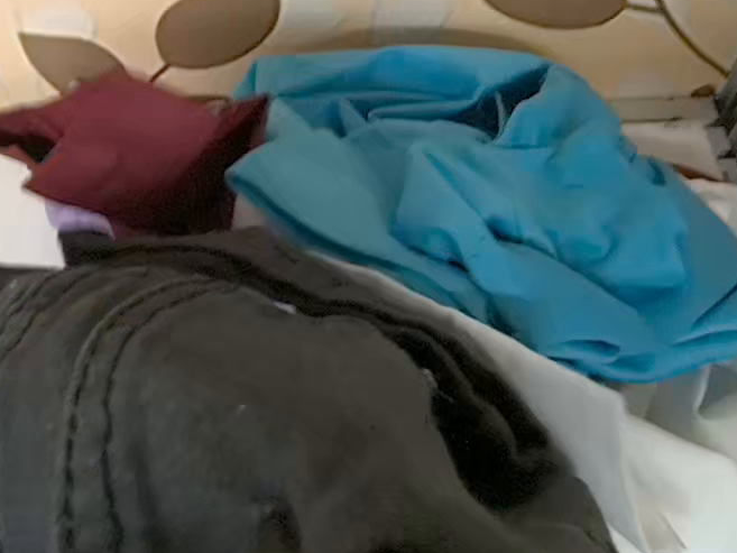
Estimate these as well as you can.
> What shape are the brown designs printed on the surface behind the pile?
They are rounded, leaf-like ovals.
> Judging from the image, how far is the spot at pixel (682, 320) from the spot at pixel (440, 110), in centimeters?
The distance of the spot at pixel (682, 320) from the spot at pixel (440, 110) is about 19 cm.
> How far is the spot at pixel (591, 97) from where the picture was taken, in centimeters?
The spot at pixel (591, 97) appears at a camera distance of 50 cm.
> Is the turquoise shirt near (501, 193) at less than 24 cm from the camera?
no
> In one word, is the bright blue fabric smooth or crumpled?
Crumpled
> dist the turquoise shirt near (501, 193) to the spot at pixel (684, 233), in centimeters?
As the crow flies, the turquoise shirt near (501, 193) to the spot at pixel (684, 233) is 10 cm.
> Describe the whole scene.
Several pieces of cloth lie in a loose heap, including a dark one with visible seams in the foreground, a bright blue one, a maroon one and some white material. Behind them is a cream-coloured surface with a brown leaf pattern.
